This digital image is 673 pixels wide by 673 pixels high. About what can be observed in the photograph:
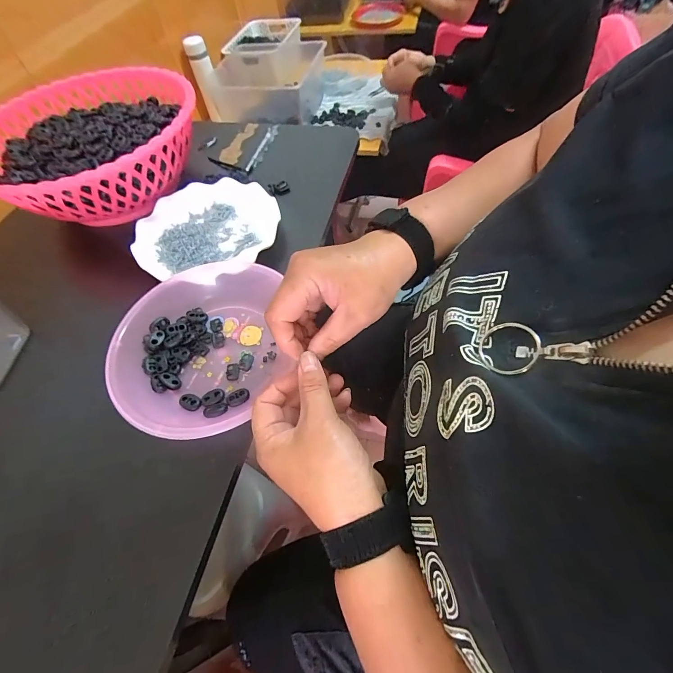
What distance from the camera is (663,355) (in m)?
0.140

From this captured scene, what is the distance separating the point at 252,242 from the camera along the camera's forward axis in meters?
0.432

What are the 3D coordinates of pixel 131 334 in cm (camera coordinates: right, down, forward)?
(-21.1, -0.3, 35.3)

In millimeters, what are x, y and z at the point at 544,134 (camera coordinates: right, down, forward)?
(196, -191, 323)

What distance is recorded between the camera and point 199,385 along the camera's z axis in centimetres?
34.6

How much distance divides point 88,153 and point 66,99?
20.4 cm

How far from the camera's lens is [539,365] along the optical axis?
6.55 inches

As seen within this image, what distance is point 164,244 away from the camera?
443 mm

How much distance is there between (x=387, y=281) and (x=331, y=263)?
1.81 inches

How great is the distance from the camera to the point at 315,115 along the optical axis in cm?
102.9

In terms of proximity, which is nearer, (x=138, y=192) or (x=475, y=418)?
(x=475, y=418)

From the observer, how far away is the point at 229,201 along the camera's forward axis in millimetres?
478

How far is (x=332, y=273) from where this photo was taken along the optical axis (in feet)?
0.805

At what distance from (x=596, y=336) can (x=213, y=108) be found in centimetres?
119.5

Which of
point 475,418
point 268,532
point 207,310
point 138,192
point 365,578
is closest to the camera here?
point 475,418

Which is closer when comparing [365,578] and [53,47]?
[365,578]

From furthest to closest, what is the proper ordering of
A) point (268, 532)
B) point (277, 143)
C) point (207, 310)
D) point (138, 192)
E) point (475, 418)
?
point (268, 532) → point (277, 143) → point (138, 192) → point (207, 310) → point (475, 418)

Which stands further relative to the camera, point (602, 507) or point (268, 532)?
point (268, 532)

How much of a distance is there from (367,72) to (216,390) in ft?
4.423

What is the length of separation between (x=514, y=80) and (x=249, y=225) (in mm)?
753

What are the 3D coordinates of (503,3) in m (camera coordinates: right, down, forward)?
(0.358, -0.713, 0.737)

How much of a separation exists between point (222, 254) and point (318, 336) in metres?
0.240

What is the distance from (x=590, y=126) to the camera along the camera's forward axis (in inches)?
7.75
